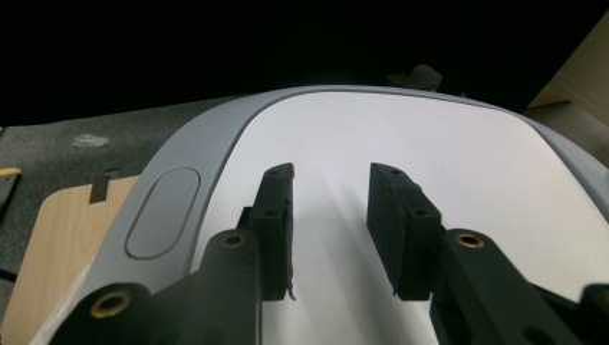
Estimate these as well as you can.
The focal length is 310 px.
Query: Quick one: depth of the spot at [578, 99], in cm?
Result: 130.9 centimeters
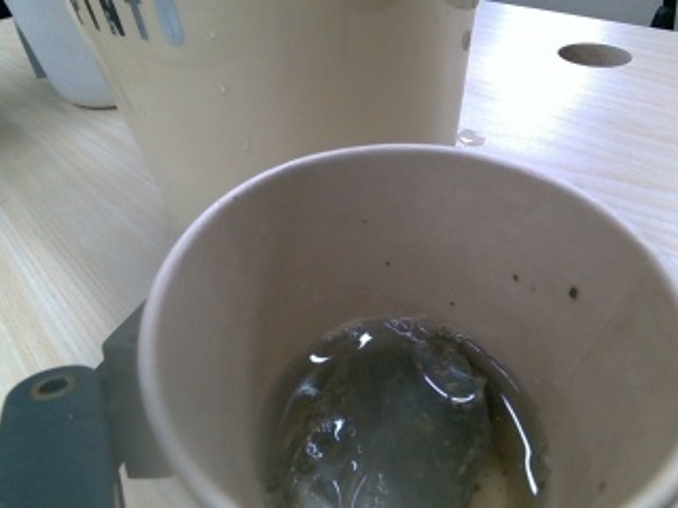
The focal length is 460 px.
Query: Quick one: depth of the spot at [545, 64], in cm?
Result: 32.5 centimeters
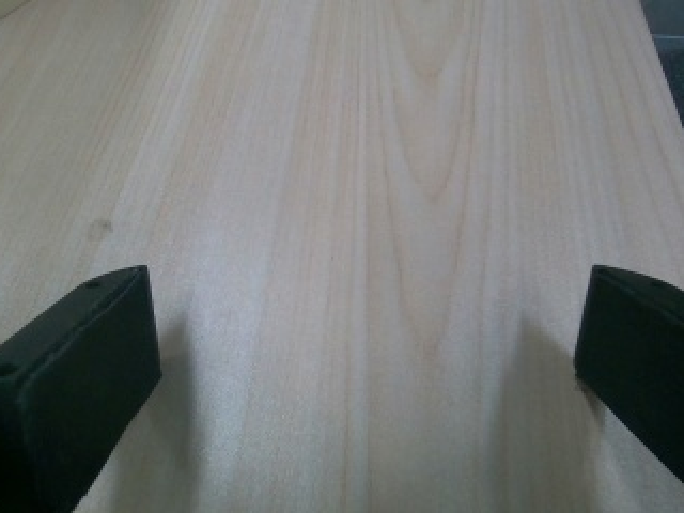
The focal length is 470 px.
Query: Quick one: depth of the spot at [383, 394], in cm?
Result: 9.8 centimeters
